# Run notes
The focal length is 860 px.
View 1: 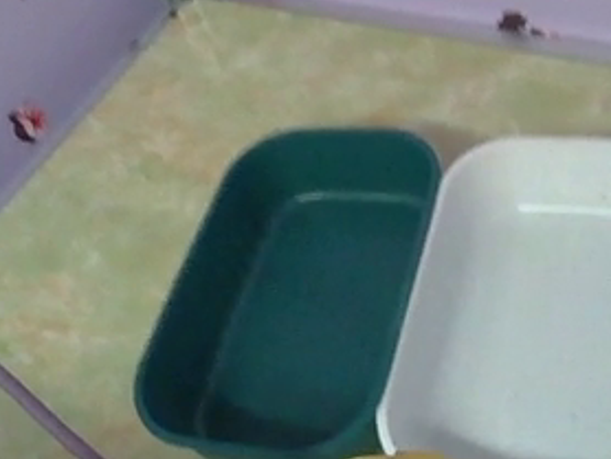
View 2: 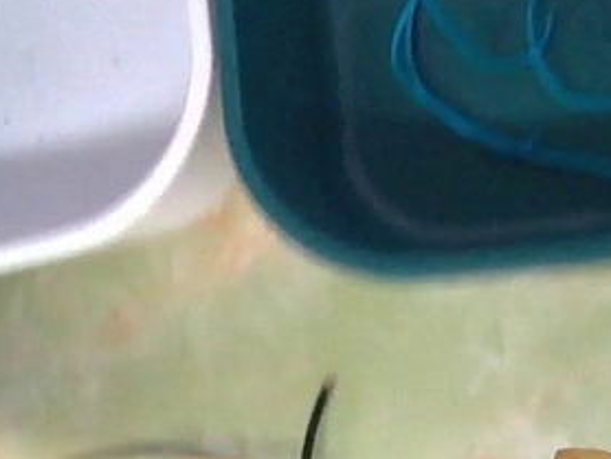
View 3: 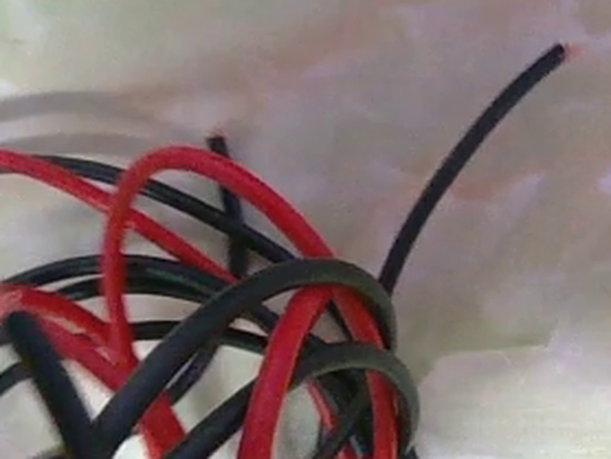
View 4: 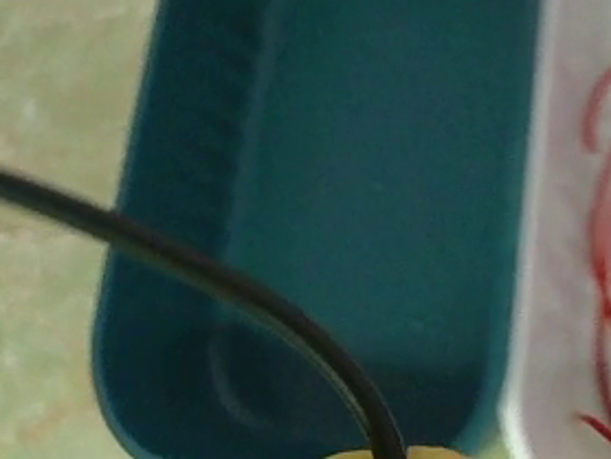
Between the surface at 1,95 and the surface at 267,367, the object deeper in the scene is the surface at 1,95.
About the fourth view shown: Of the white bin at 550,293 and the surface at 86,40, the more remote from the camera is the surface at 86,40.
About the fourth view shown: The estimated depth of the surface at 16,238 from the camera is 460mm.
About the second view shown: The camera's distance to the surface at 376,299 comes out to 274mm.
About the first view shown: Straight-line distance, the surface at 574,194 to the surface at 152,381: 305mm.
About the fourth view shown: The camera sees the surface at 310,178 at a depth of 376mm.
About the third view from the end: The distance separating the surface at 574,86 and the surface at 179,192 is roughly 123mm.
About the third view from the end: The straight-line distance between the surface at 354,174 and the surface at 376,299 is 40mm.
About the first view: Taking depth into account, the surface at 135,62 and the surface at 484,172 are 431mm apart.
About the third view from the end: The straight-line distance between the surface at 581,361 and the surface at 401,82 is 102mm.
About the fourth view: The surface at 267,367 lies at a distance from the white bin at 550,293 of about 136mm.
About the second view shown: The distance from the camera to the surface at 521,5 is 263mm.
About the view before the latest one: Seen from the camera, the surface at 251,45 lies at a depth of 150mm.
